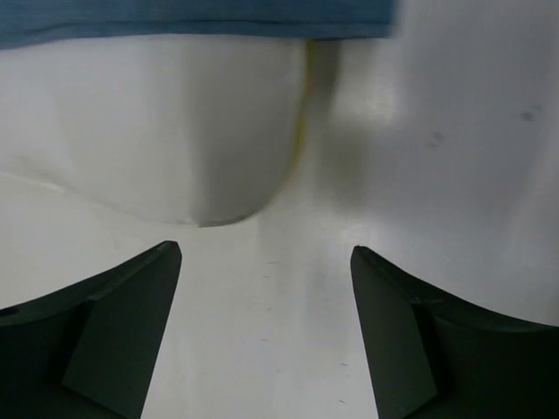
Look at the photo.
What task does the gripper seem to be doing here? It may be approaching the pale object to grasp it, but the task isn't clear from this one frame.
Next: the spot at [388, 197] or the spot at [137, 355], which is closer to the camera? The spot at [137, 355] is nearer the lens.
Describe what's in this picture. A blurry close-up from a gripper camera shows two dark fingers over a pale surface, with a rounded whitish object with a yellowish edge and a blue strip at the top.
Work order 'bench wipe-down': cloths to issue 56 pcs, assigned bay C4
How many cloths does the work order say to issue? The work order says to issue 56 pcs.
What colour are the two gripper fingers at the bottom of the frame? Black or very dark grey
